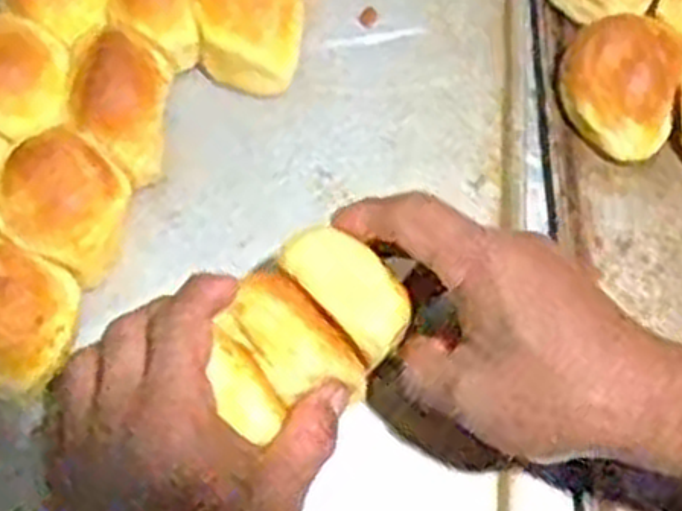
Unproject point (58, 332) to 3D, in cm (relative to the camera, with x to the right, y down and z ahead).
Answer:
(-12.2, 3.3, 50.3)

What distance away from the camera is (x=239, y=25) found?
1.862 feet

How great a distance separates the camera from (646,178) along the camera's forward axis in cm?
57.4

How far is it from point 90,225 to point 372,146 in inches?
5.78

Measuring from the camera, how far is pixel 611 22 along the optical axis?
56.9 cm

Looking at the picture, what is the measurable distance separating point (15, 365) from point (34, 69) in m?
0.142

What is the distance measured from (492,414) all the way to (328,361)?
0.076 meters

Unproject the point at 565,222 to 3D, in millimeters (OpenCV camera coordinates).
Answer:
(109, -16, 562)

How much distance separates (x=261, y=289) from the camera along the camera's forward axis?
480 mm

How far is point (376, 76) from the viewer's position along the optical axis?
0.594m

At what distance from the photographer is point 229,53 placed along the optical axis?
57.0 cm

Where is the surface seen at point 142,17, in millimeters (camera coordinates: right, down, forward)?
(-97, -116, 563)

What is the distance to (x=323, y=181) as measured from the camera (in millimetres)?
568

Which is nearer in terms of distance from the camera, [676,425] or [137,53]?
[676,425]

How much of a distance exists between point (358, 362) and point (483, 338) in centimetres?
6.5

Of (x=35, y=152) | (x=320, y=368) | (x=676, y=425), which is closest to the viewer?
(x=676, y=425)

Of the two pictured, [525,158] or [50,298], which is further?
[525,158]

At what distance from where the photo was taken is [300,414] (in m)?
0.463

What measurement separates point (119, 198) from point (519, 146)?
19.9 centimetres

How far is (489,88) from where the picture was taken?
0.587m

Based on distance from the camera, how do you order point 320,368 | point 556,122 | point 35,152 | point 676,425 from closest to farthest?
point 676,425, point 320,368, point 35,152, point 556,122

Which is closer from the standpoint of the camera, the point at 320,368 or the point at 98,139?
the point at 320,368

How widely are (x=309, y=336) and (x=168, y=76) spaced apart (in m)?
0.170
